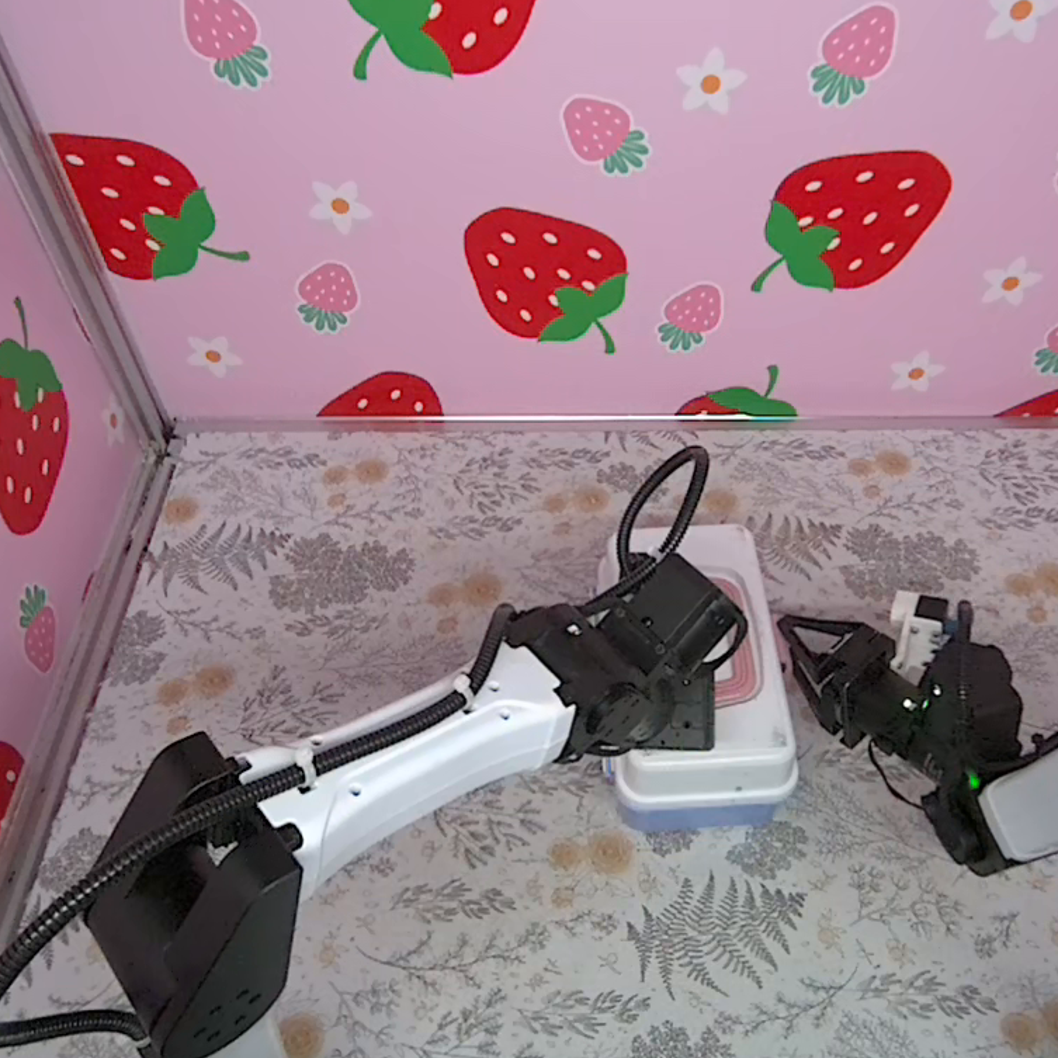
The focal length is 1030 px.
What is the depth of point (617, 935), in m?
0.864
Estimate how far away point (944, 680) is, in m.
0.762
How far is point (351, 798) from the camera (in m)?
0.483
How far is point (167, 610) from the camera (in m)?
1.075
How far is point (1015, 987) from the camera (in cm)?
83.5
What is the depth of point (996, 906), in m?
0.876
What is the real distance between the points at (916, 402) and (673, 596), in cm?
72.6
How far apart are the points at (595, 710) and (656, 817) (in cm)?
36.1
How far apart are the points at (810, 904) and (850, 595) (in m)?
0.334
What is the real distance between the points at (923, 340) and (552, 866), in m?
0.725
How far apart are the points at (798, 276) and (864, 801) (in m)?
0.556
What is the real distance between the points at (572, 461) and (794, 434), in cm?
27.2
